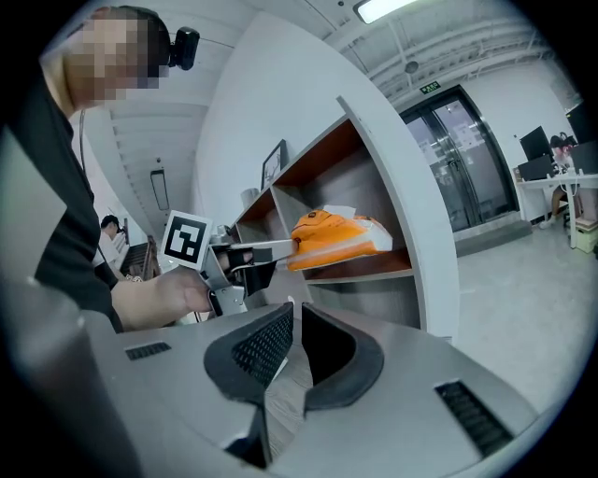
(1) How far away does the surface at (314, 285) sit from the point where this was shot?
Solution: 14.7 in.
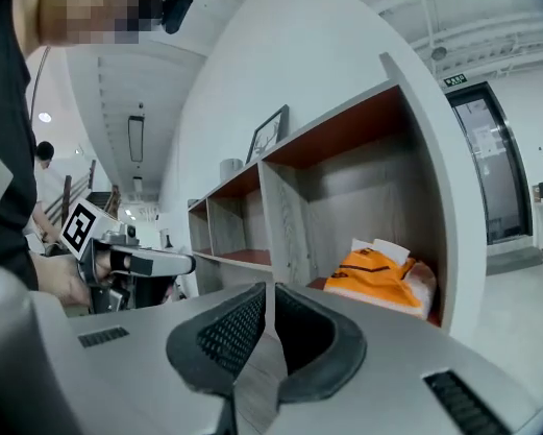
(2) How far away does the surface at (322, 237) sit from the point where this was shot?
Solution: 13.8 in.
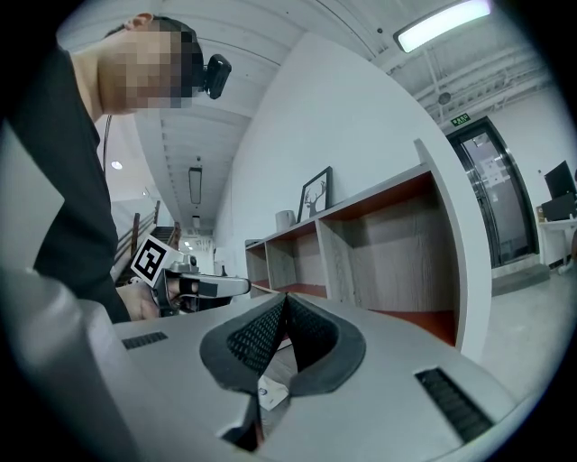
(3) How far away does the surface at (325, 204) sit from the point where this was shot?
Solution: 15.7 in.
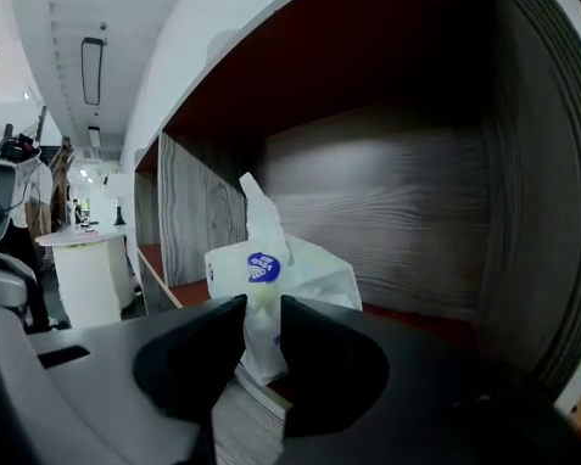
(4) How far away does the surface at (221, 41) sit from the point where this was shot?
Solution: 5.0 in.
